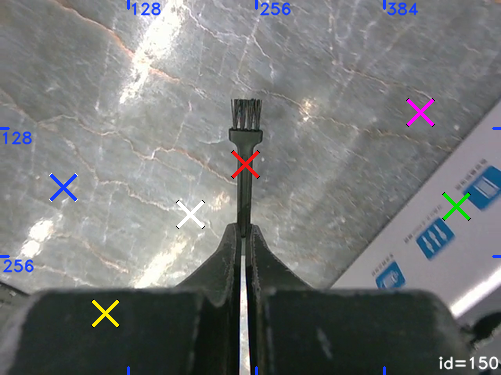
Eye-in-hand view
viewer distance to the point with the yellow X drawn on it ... 3.2 cm.
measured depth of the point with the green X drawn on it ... 13.2 cm.
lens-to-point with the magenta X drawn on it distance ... 14.0 cm.
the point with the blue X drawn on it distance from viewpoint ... 16.4 cm.
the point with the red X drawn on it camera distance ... 13.4 cm.
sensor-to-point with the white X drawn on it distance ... 17.1 cm.
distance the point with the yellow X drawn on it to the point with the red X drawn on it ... 10.5 cm.
